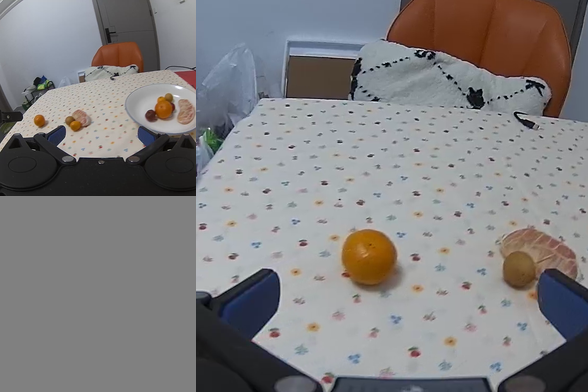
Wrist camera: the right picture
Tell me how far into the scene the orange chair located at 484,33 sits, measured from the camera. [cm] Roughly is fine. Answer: Approximately 97 centimeters
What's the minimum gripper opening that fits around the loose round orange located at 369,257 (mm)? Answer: Approximately 38 millimeters
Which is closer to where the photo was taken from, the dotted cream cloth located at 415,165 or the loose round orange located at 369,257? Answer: The loose round orange
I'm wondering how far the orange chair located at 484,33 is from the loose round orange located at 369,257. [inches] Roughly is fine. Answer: Approximately 34 inches
